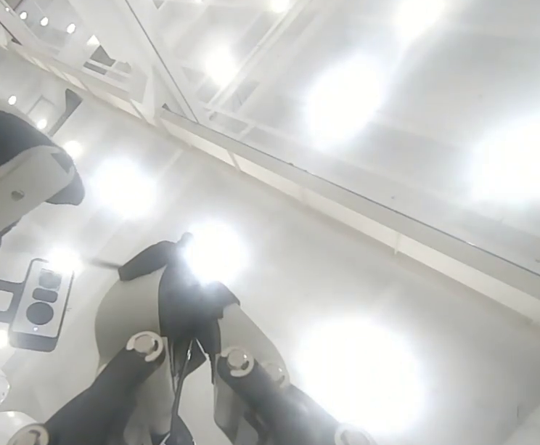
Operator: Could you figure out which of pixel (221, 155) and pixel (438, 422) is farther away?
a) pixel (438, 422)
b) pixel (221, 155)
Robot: b)
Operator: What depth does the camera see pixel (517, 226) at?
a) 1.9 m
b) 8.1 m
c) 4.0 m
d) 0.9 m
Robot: c)
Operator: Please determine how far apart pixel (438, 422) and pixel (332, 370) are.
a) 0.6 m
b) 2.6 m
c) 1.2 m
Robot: c)
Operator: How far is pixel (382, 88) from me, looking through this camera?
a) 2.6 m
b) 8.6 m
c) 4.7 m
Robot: c)
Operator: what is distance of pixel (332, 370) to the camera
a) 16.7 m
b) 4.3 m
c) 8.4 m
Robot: b)
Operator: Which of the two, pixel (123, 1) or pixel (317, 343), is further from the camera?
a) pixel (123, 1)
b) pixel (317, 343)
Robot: a)
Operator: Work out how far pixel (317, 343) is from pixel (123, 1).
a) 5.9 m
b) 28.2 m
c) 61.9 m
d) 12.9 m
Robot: a)
